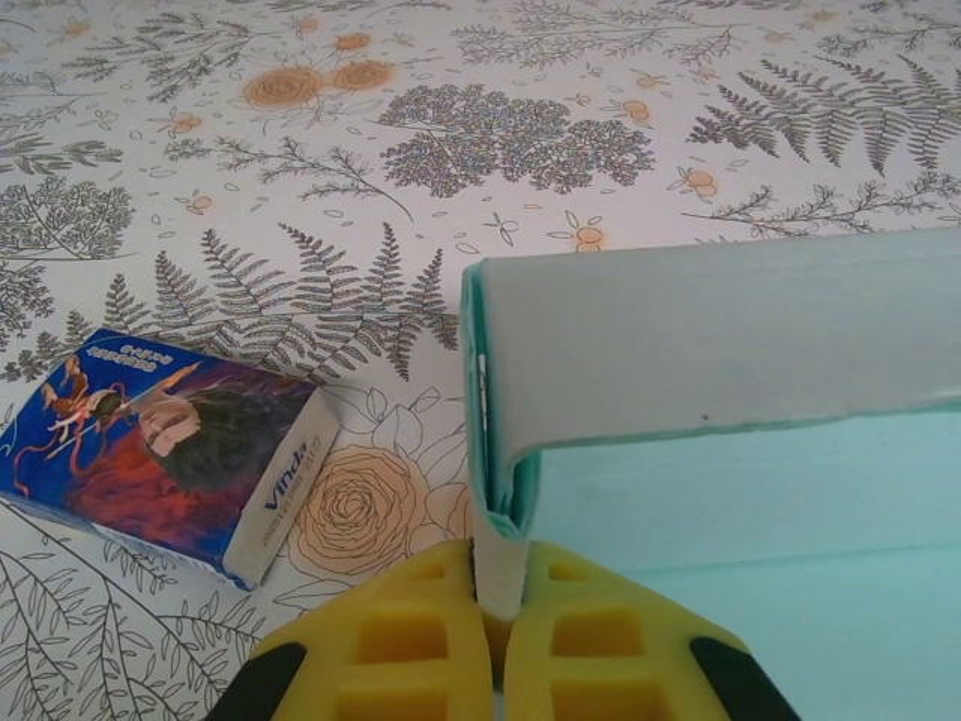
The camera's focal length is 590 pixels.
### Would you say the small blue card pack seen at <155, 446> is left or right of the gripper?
left

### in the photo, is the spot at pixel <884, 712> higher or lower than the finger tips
Lower

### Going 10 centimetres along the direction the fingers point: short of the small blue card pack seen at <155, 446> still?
No

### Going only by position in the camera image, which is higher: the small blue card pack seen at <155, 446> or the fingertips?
The small blue card pack seen at <155, 446>

